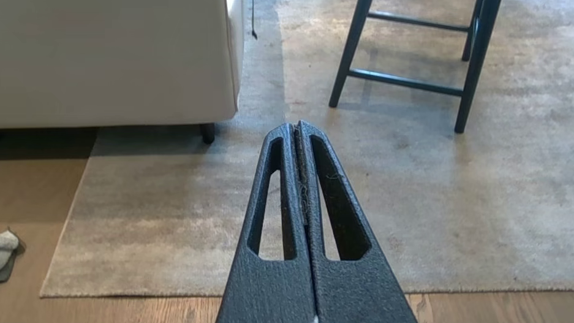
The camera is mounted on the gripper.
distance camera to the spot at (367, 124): 118.1 centimetres.
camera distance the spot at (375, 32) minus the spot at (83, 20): 74.4 centimetres.
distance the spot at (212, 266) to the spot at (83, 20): 58.2 centimetres.
